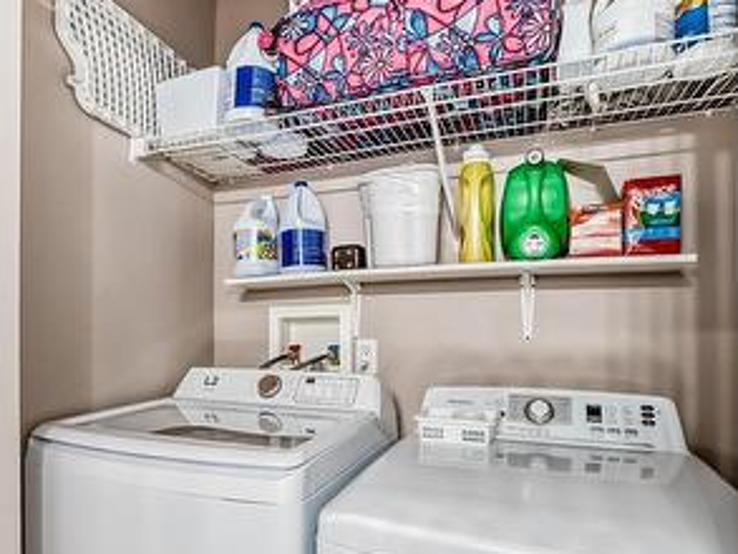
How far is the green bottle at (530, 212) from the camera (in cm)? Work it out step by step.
Endpoints: (534, 152), (534, 260)
Real span: about 32.3 cm
Apparent span = 260 - 152 = 108 px
Focal length: about 520 px
Distance from the camera = focal length * real span / apparent span = 520 * 32.3 / 108 = 155.5 cm
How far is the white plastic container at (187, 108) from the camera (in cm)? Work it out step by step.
Endpoints: (191, 71), (191, 138)
Real span: about 22.9 cm
Apparent span = 138 - 71 = 67 px
Distance from the camera = focal length * real span / apparent span = 520 * 22.9 / 67 = 177.7 cm
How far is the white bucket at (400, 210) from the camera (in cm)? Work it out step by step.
Endpoints: (400, 166), (399, 266)
Real span: about 32.3 cm
Apparent span = sqrt((400 - 399)^2 + (266 - 166)^2) = 100 px
Distance from the camera = focal length * real span / apparent span = 520 * 32.3 / 100 = 168.0 cm
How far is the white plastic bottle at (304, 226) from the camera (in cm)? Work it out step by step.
Endpoints: (304, 181), (304, 271)
Real span: about 32.4 cm
Apparent span = 271 - 181 = 90 px
Distance from the camera = focal length * real span / apparent span = 520 * 32.4 / 90 = 187.2 cm
